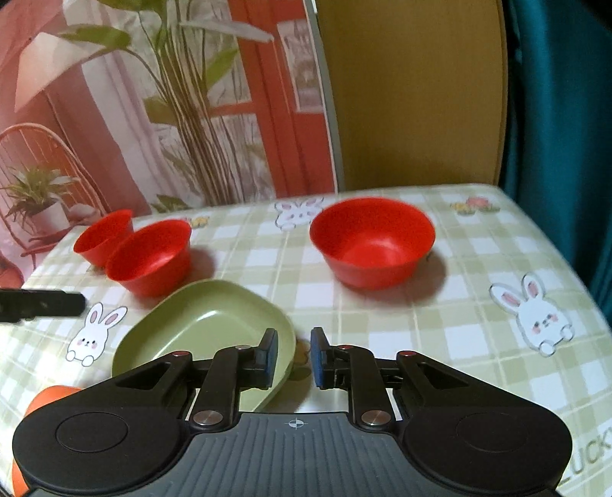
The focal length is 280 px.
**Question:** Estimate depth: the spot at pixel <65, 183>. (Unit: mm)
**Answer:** 504 mm

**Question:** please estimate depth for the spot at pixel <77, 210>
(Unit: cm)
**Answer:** 57.3 cm

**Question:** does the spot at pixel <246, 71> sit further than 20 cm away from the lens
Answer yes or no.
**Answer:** Yes

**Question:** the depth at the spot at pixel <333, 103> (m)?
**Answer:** 0.391 m

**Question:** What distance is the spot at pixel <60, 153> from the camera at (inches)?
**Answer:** 17.4 in

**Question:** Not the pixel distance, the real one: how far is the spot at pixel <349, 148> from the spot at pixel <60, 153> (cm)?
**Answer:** 61.0 cm

